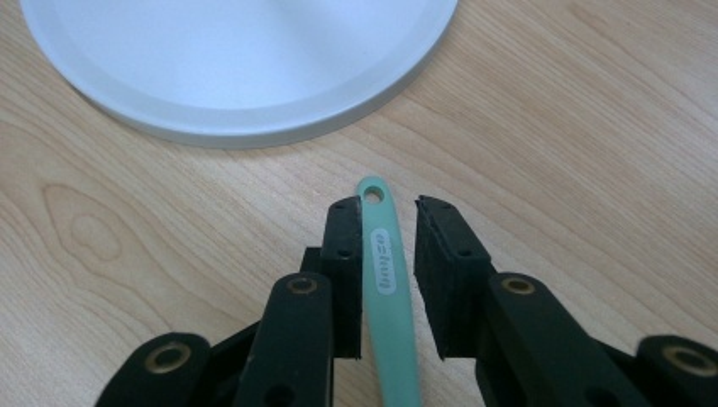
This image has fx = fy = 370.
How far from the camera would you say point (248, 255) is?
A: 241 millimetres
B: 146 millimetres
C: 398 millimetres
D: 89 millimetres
B
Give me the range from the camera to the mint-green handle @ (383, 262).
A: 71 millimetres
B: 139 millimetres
B
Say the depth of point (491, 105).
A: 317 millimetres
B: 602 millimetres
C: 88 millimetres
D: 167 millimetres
D
